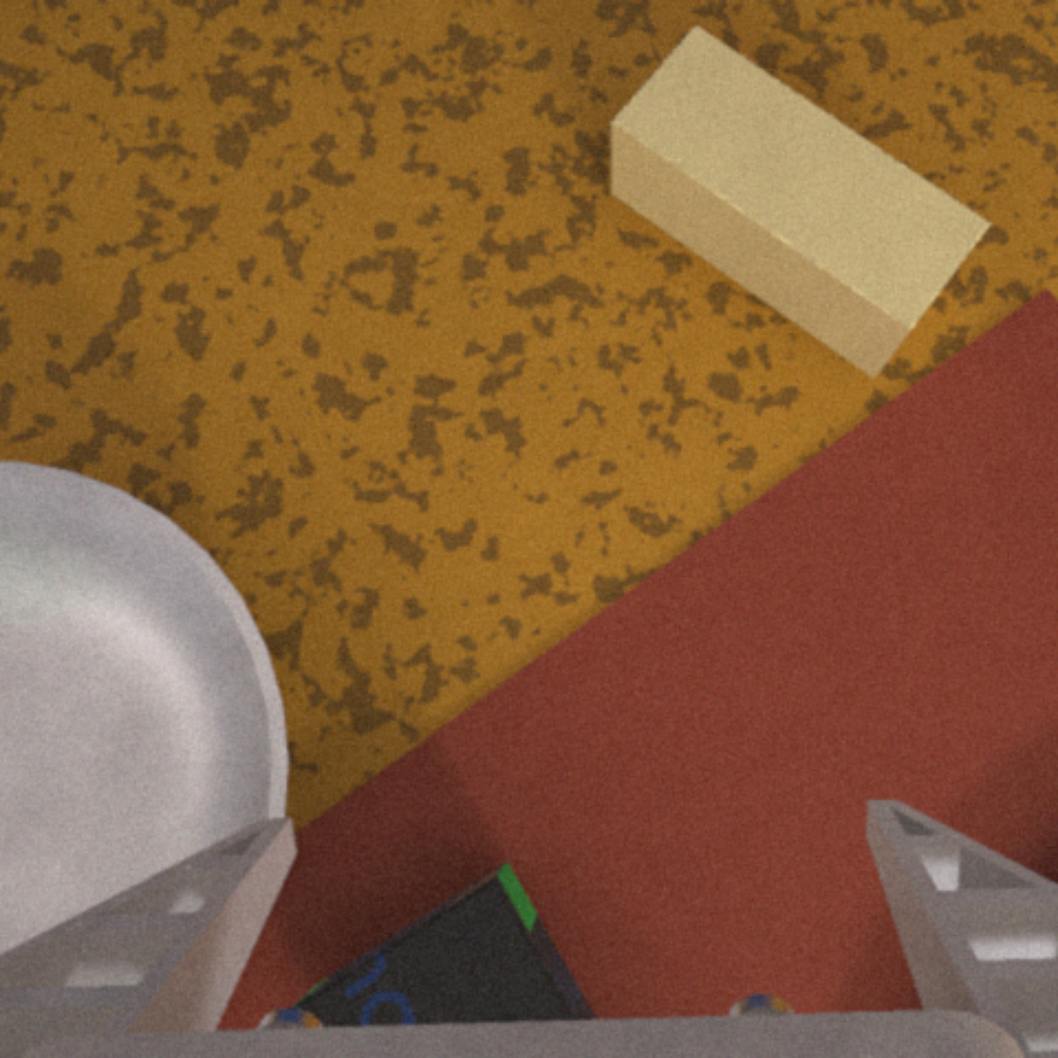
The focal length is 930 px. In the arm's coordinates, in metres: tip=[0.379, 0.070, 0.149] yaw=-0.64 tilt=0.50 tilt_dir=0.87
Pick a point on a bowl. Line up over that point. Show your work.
Bowl: pixel (80, 704)
Going straight down, the gripper lands at: (594, 782)
Error right in the picture ≈ -0.116 m
Error up in the picture ≈ 0.021 m
Picture right, in the arm's axes = (cos(yaw), sin(yaw)) = (cos(-0.64), sin(-0.64)) = (0.802, -0.597)
Picture up, in the arm's axes = (-sin(yaw), cos(yaw)) = (0.597, 0.802)
Move = error right × picture right + error up × picture up = -0.116 × (0.802, -0.597) + 0.021 × (0.597, 0.802) = (-0.080, 0.086) m
Target = tip + move = (0.379, 0.070) + (-0.080, 0.086) = (0.299, 0.156) m
Length of the move = √((-0.080)² + 0.086²) = 0.117 m
Lined up before moving (within 0.02 m)? 0.117 ≥ 0.02, so no
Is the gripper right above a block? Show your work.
Block: pixel (787, 199)
Going straight down, the gripper lands at: (594, 782)
Error right in the picture ≈ 0.047 m
Error up in the picture ≈ 0.129 m
Picture right, in the arm's axes = (cos(yaw), sin(yaw)) = (cos(-0.64), sin(-0.64)) = (0.802, -0.597)
Picture up, in the arm's axes = (-sin(yaw), cos(yaw)) = (0.597, 0.802)
Move = error right × picture right + error up × picture up = 0.047 × (0.802, -0.597) + 0.129 × (0.597, 0.802) = (0.115, 0.075) m
Target = tip + move = (0.379, 0.070) + (0.115, 0.075) = (0.494, 0.145) m
Length of the move = √(0.115² + 0.075²) = 0.137 m
Lined up (within 0.02 m)? 0.137 ≥ 0.02, so no
